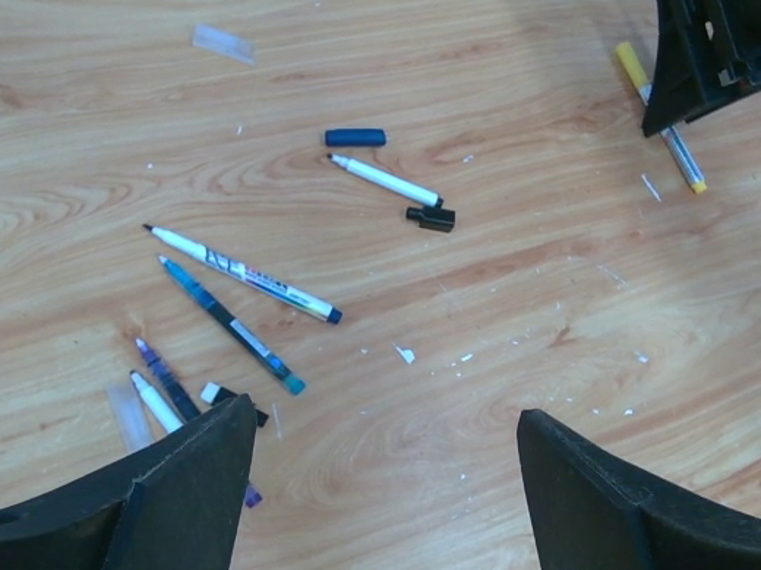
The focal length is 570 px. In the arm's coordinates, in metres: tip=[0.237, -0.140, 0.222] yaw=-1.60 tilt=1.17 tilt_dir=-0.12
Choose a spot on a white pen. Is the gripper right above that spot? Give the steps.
White pen: pixel (356, 167)
Spot straight below the gripper: (312, 470)
Error right in the picture ≈ 0.016 m
Error up in the picture ≈ 0.205 m
Picture right, in the arm's axes = (cos(yaw), sin(yaw)) = (cos(-1.60), sin(-1.60)) = (-0.029, -1.000)
Picture up, in the arm's axes = (-sin(yaw), cos(yaw)) = (1.000, -0.029)
Move = error right · picture right + error up · picture up = 0.016 · (-0.029, -1.000) + 0.205 · (1.000, -0.029) = (0.205, -0.022) m
Goal = tip + move = (0.237, -0.140) + (0.205, -0.022) = (0.442, -0.162) m
Length of the move = √(0.205² + (-0.022)²) = 0.206 m
Lined up (within 0.02 m)? 0.206 ≥ 0.02, so no
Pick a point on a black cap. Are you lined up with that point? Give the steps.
Black cap: pixel (433, 218)
Spot straight below the gripper: (312, 470)
Error right in the picture ≈ 0.071 m
Error up in the picture ≈ 0.172 m
Picture right, in the arm's axes = (cos(yaw), sin(yaw)) = (cos(-1.60), sin(-1.60)) = (-0.029, -1.000)
Picture up, in the arm's axes = (-sin(yaw), cos(yaw)) = (1.000, -0.029)
Move = error right · picture right + error up · picture up = 0.071 · (-0.029, -1.000) + 0.172 · (1.000, -0.029) = (0.170, -0.076) m
Goal = tip + move = (0.237, -0.140) + (0.170, -0.076) = (0.407, -0.216) m
Length of the move = √(0.170² + (-0.076)²) = 0.186 m
Lined up (within 0.02 m)? 0.186 ≥ 0.02, so no
